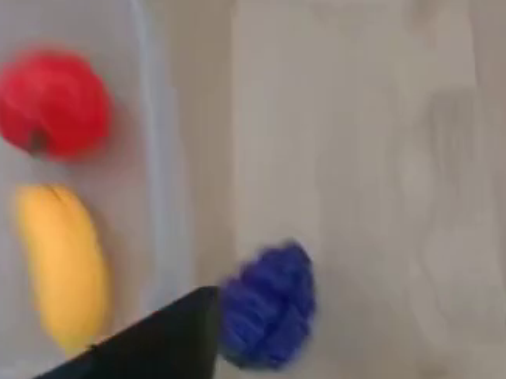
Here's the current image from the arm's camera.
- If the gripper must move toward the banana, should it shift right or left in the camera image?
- left
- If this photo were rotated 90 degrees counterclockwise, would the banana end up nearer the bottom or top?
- bottom
